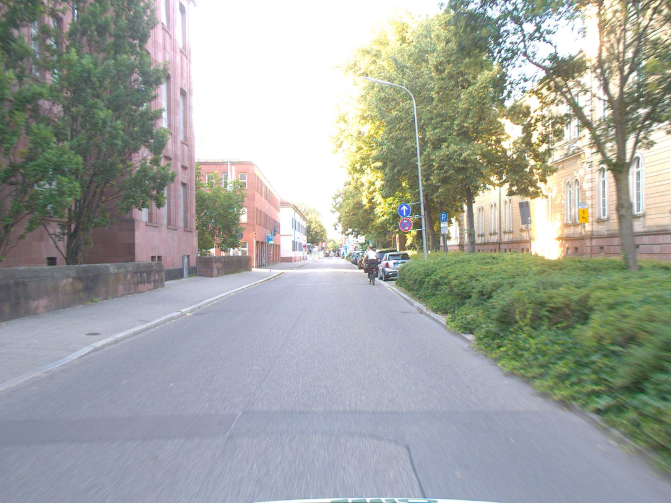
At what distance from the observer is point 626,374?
553 cm

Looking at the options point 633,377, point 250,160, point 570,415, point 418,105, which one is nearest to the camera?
point 633,377

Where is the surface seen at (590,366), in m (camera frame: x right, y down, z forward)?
(2.60, 1.12, 6.87)

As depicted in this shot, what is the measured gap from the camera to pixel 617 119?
13.0 meters

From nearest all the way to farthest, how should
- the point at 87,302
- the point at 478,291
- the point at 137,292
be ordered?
the point at 478,291 < the point at 87,302 < the point at 137,292

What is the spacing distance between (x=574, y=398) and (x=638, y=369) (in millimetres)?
1247

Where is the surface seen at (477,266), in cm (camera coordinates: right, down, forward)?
(399, 41, 1904)

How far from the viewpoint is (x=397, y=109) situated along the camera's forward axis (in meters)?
38.5

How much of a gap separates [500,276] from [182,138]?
981 inches

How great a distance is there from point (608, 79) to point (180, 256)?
2459cm

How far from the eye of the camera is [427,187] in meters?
37.8

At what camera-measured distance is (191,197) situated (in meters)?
36.8

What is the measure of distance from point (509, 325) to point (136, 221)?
1931 centimetres

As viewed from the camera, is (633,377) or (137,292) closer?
(633,377)

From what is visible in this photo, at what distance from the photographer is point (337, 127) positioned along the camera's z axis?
56039 millimetres

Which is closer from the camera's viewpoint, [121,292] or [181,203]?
[121,292]

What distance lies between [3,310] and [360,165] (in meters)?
37.8

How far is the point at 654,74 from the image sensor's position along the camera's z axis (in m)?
10.9

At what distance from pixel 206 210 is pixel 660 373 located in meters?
43.5

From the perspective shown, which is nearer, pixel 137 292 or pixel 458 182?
pixel 137 292

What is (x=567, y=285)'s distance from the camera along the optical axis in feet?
36.6

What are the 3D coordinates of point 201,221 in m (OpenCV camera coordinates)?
(-8.53, -1.83, 43.22)

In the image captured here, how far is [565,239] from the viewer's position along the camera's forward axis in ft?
178
